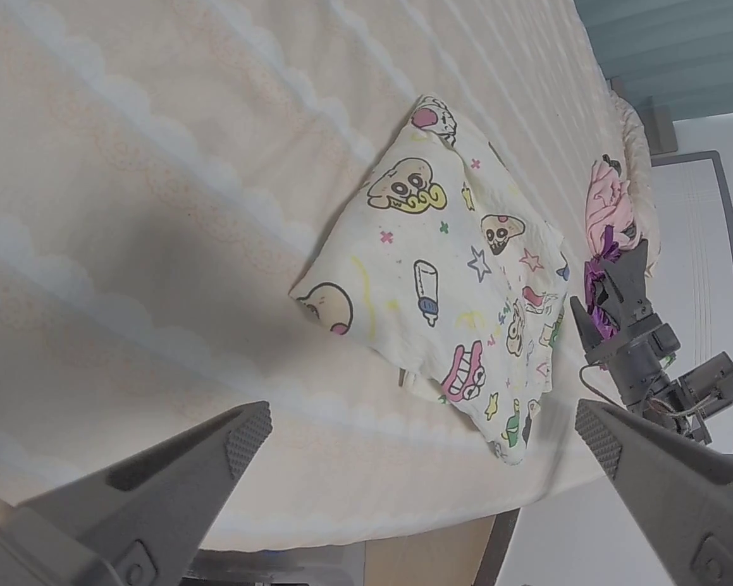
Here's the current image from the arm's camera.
Compute the depth difference, point x=661, y=290 minus point x=302, y=510.
A) 828 mm B) 1329 mm C) 2133 mm D) 3424 mm
Answer: A
Camera-wise, point x=654, y=276 or point x=428, y=516, which is closer?
A) point x=654, y=276 B) point x=428, y=516
Answer: B
Give the 3D distance separating point x=661, y=290 and point x=599, y=28.
A) 665 mm B) 1227 mm C) 360 mm D) 2266 mm
Answer: B
Which object has the greater depth, point x=332, y=282 or point x=711, y=117?
A) point x=711, y=117 B) point x=332, y=282
Answer: A
Please report the distance between the lens and point x=599, y=28.
A) 481 mm B) 1834 mm C) 939 mm
Answer: C
distance from point x=711, y=117 to point x=302, y=510?
A) 1402 mm B) 2235 mm
Answer: B
